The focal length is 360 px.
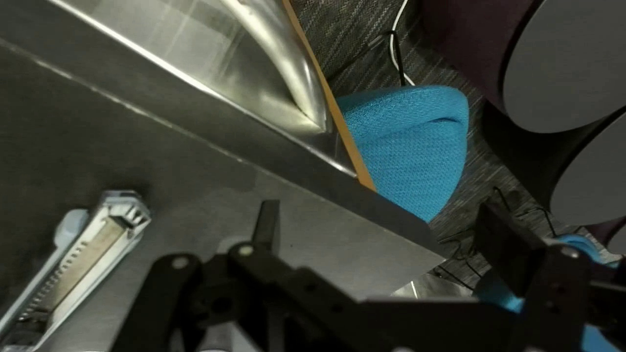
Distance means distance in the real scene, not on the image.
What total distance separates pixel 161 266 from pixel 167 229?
0.312ft

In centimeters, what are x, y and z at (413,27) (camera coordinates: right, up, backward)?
(30.5, 45.5, -109.8)

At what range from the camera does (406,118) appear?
0.621 metres

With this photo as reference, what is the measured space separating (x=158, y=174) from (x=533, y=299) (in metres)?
0.149

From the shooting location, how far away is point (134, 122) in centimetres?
14.3

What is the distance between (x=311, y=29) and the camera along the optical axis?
3.453ft

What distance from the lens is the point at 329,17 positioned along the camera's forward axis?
1037 millimetres

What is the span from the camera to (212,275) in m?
0.109

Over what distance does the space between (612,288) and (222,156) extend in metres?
0.150

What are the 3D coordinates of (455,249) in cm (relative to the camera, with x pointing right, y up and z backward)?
(86.1, -44.5, -218.0)

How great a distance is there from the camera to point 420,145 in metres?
0.843

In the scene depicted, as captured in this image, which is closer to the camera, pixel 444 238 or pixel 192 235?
pixel 192 235

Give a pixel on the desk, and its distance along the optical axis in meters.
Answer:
(332, 246), 0.241 meters

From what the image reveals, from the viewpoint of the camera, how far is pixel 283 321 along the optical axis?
3.69 inches

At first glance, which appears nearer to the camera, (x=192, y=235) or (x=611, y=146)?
(x=192, y=235)

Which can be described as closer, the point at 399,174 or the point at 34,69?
the point at 34,69

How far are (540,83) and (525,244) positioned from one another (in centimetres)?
87.1

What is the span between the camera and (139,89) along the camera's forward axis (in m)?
0.142
